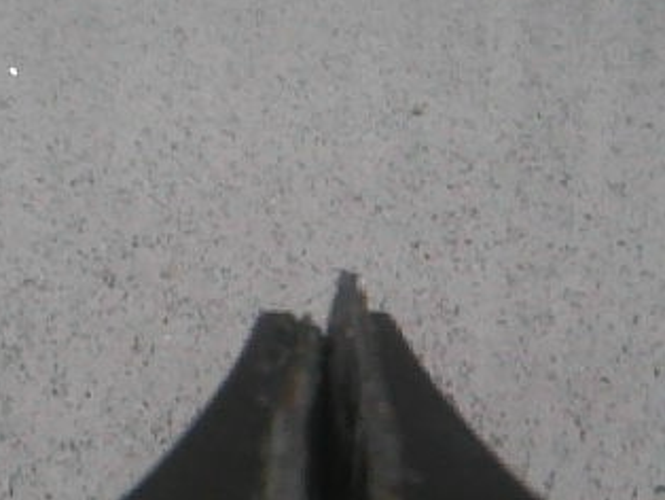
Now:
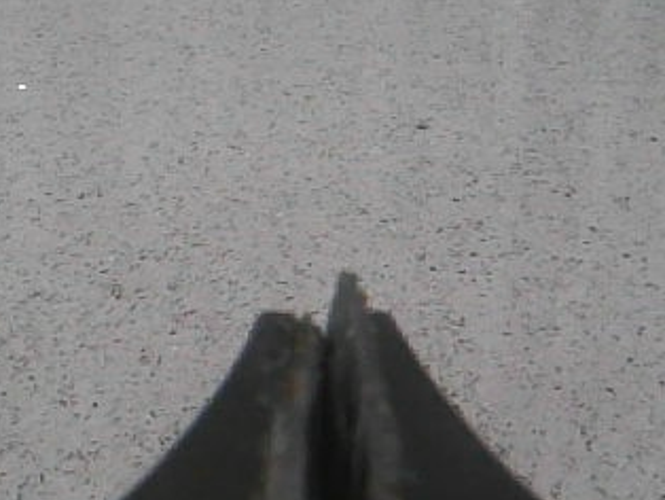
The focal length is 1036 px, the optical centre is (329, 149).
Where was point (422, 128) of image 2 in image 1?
[416, 113]
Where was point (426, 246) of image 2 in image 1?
[421, 234]
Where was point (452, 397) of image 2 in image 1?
[446, 386]
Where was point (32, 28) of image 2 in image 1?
[24, 11]
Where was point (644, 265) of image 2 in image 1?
[640, 253]
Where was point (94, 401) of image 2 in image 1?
[86, 390]
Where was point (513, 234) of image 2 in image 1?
[508, 221]
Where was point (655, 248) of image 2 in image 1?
[650, 236]
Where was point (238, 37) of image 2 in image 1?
[231, 20]
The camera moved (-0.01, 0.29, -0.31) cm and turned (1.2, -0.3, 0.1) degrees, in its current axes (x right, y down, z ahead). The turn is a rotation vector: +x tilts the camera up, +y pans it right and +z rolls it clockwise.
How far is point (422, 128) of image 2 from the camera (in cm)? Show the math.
In image 1: (416, 113)
Lens distortion: small
Corrected for the turn = (416, 113) rotated by (-1.2, 0.3, -0.1) degrees = (421, 135)
Shift in y = 135 − 128 = 7 px, too small to triangulate
Depth by eye ≈ 45.4 cm
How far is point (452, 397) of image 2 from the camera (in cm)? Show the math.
In image 1: (446, 386)
Lens distortion: small
Corrected for the turn = (446, 386) rotated by (-1.2, 0.3, -0.1) degrees = (453, 409)
Shift in y = 409 − 397 = 12 px
Pixels from centre = 409 − 149 = 260 px
Depth = (focal length × move down − pixels from centre × move ahead) ÷ shift = (1036 × 0.29 − 260 × (-0.31)) ÷ 12 = (300.44 − (-80.6)) ÷ 12 = 381.04 ÷ 12 = 31.8 cm
